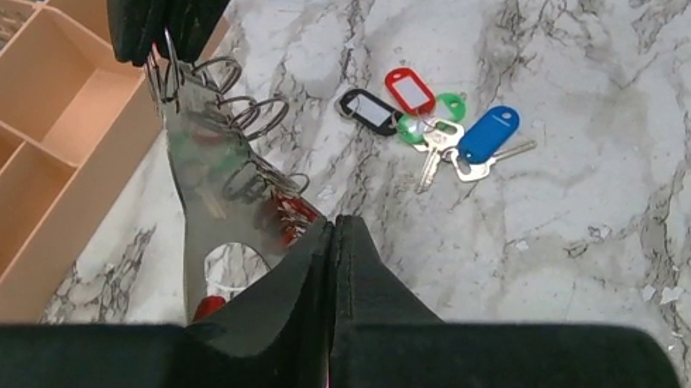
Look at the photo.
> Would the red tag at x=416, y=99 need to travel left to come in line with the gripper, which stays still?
Yes
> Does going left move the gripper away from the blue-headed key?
Yes
